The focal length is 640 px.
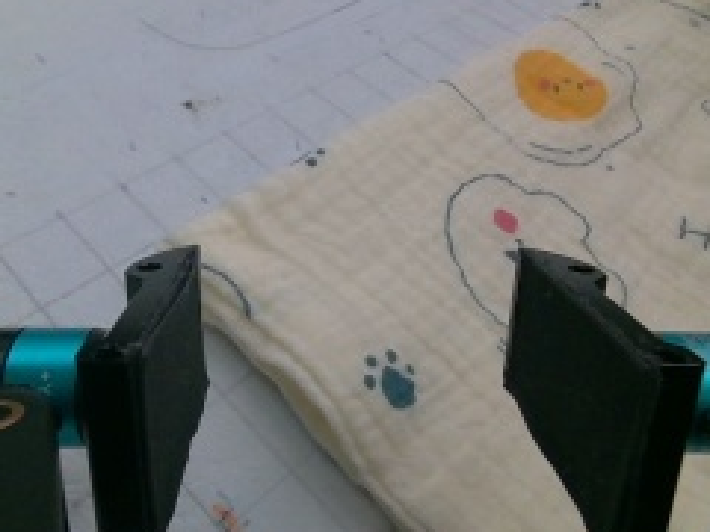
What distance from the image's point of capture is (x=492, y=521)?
0.14m

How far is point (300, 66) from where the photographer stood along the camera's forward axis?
23.8 cm

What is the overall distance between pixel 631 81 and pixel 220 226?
0.589 ft

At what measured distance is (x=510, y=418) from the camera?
0.16 meters

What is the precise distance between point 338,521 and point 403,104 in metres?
0.14

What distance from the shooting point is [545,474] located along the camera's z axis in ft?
0.49

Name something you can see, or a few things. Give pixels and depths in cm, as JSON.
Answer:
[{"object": "cloth", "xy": [616, 223], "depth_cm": 21.1}]

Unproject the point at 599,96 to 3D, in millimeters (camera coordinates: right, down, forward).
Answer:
(90, -64, 248)

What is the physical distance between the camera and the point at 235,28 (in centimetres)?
24.8

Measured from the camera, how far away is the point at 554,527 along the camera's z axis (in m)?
0.14

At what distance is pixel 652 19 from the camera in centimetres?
29.7

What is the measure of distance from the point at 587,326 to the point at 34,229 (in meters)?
0.14

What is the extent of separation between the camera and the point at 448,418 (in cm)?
15.4

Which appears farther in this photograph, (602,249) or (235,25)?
(235,25)

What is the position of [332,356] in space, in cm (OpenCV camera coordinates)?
(-0.6, 2.2, 15.7)

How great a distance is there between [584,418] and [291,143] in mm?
147

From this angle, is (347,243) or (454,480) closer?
(454,480)

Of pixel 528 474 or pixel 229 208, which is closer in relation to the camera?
pixel 528 474
